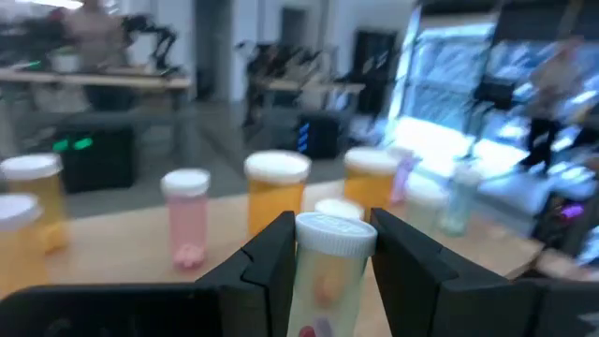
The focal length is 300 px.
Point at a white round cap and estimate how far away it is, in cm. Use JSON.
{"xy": [340, 237], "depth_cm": 8.9}
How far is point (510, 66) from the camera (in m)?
3.90
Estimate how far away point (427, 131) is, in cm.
477.5
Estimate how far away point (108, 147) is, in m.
2.36
